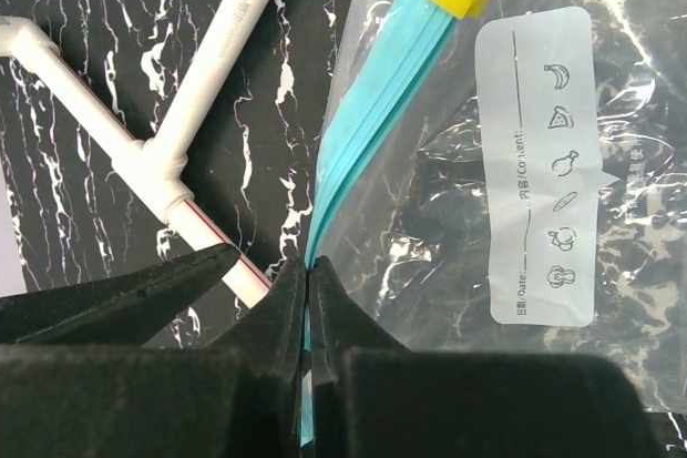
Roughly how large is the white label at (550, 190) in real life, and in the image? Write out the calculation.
True size ≈ 17.0 cm
Endpoints: (539, 12), (559, 326)
Size in pixels = √((559 - 539)² + (326 - 12)²) = 315 px
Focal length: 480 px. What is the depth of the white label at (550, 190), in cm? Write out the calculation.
Depth = focal length × true size / size in pixels = 480 × 17.0 / 315 = 25.9 cm
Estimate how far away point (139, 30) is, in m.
0.380
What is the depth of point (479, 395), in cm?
3.2
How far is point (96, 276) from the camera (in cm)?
49.6
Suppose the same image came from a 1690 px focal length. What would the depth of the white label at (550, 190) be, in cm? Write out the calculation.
Depth = focal length × true size / size in pixels = 1690 × 17.0 / 315 = 91.2 cm
